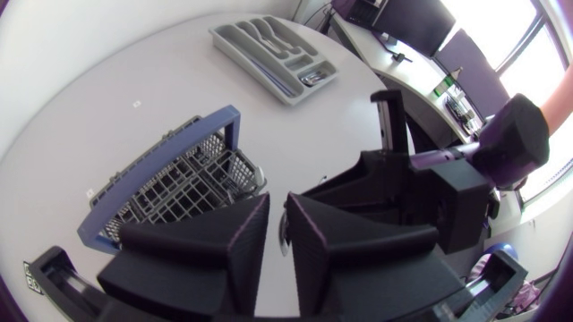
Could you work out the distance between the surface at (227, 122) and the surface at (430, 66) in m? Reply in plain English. distance from the surface at (227, 122) to the surface at (430, 66) is roughly 1.992 m
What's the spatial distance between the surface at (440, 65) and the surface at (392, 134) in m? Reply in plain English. The 3D distance between the surface at (440, 65) and the surface at (392, 134) comes to 2.176 m.
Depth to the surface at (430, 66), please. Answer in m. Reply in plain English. The z-distance from the camera to the surface at (430, 66) is 1.374 m.
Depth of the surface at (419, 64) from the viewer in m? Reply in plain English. The camera sees the surface at (419, 64) at a depth of 1.224 m.
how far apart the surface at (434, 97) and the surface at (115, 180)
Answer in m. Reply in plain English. A string stretched from the surface at (434, 97) to the surface at (115, 180) would measure 1.538 m.
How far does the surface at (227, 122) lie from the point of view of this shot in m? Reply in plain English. Looking through the camera, the surface at (227, 122) is about 0.200 m away.
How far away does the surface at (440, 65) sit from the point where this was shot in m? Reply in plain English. The distance between the camera and the surface at (440, 65) comes out to 1.441 m.
